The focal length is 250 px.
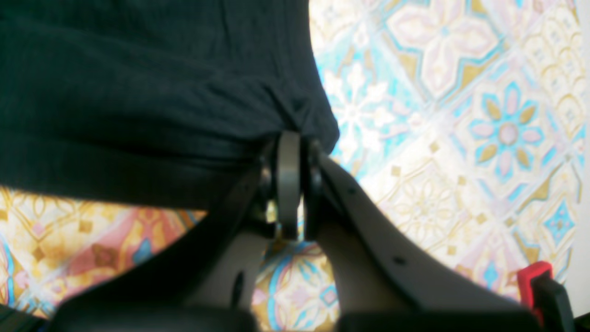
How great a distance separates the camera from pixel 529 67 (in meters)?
0.189

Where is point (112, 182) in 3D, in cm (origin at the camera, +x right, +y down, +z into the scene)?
(-10.1, 0.9, 13.9)

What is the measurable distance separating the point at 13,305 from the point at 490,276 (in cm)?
31.9

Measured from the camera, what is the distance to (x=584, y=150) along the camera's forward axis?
0.654 feet

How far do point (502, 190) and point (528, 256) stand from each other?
0.059 meters

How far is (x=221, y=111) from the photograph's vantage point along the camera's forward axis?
144 millimetres

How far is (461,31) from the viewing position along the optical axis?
180mm

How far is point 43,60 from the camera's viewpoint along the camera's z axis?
0.130 meters

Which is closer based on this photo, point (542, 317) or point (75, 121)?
point (75, 121)

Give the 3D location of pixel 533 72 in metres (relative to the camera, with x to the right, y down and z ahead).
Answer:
(0.181, -0.072, 0.190)

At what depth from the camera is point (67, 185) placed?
136 mm

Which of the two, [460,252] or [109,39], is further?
[460,252]

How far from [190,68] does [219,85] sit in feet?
0.062

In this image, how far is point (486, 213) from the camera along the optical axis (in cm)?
18.8

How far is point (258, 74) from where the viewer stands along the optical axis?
0.148 meters

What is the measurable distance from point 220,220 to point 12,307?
0.180m

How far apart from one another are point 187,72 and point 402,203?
16.2cm

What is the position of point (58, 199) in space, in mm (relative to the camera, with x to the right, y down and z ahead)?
(-137, 19, 144)

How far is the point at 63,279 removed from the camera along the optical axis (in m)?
0.149

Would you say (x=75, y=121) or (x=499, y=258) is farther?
(x=499, y=258)

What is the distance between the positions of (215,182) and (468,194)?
0.586 feet
